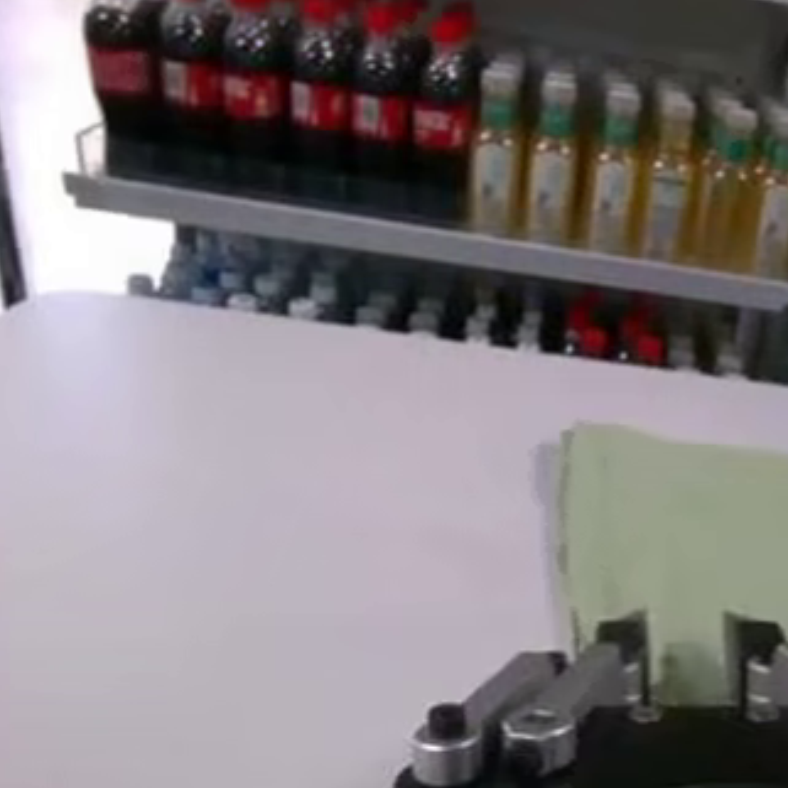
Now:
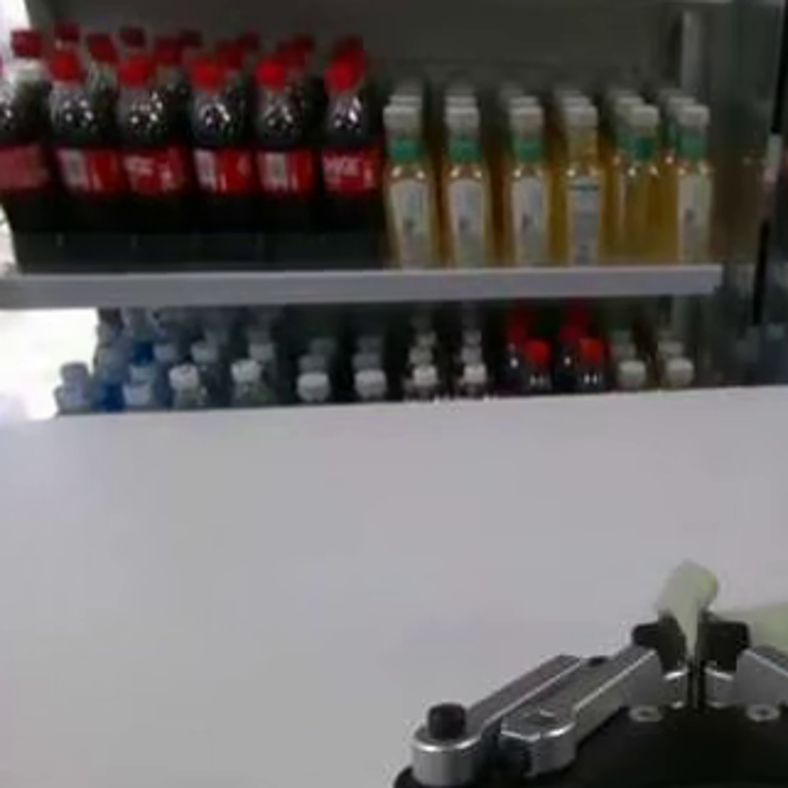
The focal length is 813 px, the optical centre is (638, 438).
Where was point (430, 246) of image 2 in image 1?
[507, 215]
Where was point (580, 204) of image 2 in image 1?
[663, 198]
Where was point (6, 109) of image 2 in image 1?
[121, 14]
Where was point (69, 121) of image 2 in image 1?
[179, 35]
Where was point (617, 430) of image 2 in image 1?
[659, 405]
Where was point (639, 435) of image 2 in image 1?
[681, 413]
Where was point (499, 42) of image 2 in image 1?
[610, 31]
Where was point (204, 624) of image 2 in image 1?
[185, 508]
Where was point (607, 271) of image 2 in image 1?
[679, 270]
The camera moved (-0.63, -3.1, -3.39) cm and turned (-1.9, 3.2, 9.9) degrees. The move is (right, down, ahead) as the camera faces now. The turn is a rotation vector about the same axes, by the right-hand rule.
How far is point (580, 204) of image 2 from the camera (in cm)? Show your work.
In image 1: (663, 198)
Lens distortion: small
With the camera's turn undone = (663, 198) rotated by (1.9, -3.2, -9.9) degrees = (573, 171)
Disparity in y = 171 − 204 = -33 px
Pixels from centre = 171 − 438 = -267 px
Depth = (focal length × move down − pixels from centre × move ahead) ÷ disparity = (813 × (-3.1) − (-267) × (-3.39)) ÷ (-33) = (-2520.3 − 905.13) ÷ (-33) = -3425.43 ÷ (-33) = 103.8 cm
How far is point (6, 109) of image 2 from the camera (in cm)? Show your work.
In image 1: (121, 14)
Lens distortion: too large to triangulate
Depth ≈ 86.6 cm
